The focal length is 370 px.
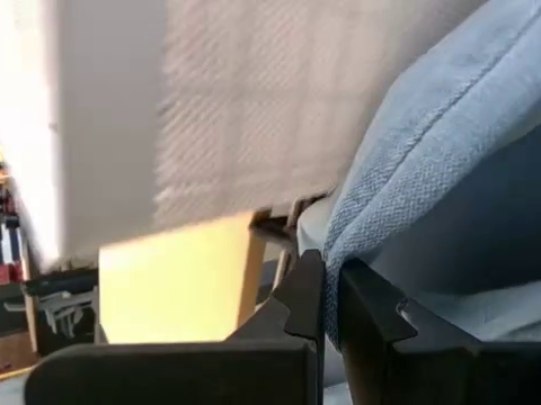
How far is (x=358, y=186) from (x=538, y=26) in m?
0.072

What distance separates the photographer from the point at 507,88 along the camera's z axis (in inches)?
3.84

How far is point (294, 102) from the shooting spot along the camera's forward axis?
0.148 m

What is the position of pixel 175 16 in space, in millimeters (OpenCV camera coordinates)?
(-26, -52, 104)

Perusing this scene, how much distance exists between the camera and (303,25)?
0.441ft

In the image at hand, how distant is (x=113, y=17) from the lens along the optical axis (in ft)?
0.310

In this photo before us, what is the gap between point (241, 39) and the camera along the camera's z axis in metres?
0.121

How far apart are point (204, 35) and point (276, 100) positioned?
39 millimetres

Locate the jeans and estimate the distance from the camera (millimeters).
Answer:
[351, 243], 96 millimeters

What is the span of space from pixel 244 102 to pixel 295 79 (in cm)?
2.5

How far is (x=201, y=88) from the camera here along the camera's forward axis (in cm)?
11.9

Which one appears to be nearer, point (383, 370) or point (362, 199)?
point (383, 370)

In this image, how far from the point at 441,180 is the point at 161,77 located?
84mm

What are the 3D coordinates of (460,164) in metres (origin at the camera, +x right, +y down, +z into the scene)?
(0.051, -0.010, 0.094)

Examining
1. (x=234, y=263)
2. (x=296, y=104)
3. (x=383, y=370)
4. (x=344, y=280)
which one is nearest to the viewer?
(x=383, y=370)

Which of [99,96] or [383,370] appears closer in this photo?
[383,370]

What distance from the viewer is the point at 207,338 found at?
0.528 m

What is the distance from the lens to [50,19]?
8.9 centimetres
